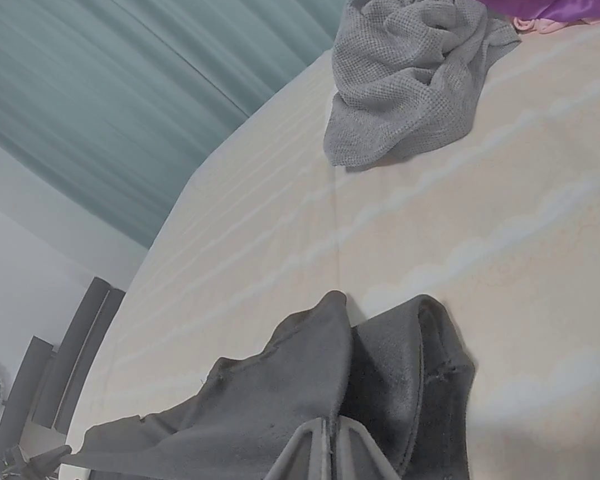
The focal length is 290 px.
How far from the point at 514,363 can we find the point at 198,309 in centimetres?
34.6

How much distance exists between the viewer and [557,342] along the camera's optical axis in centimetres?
8.6

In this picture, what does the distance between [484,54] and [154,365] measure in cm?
54.6

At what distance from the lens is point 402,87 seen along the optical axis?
7.73 inches

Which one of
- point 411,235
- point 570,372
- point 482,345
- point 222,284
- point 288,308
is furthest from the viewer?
point 222,284

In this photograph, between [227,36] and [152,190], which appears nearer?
[227,36]

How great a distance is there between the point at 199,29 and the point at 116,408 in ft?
5.110

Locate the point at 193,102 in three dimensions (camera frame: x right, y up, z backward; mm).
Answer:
(-595, 769, -1511)

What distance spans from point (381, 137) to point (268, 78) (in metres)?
1.387

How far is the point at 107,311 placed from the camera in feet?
6.513

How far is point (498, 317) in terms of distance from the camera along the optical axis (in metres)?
0.111

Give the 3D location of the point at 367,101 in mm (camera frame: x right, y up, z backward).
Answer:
(56, 119, -232)

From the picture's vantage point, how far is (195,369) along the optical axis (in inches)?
10.79

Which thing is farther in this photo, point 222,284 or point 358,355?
point 222,284

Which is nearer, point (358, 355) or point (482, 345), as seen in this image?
point (482, 345)

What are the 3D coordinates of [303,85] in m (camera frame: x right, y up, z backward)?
(0.005, 0.469, -0.829)

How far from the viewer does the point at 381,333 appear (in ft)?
0.420

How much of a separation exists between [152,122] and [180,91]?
11.85 inches

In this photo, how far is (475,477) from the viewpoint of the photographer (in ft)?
0.252

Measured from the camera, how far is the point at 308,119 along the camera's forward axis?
0.515 metres

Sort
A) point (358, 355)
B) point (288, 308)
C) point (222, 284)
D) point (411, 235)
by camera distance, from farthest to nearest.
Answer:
point (222, 284), point (288, 308), point (411, 235), point (358, 355)

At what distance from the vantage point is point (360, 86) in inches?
9.01

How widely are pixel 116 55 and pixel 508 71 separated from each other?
1.856 meters
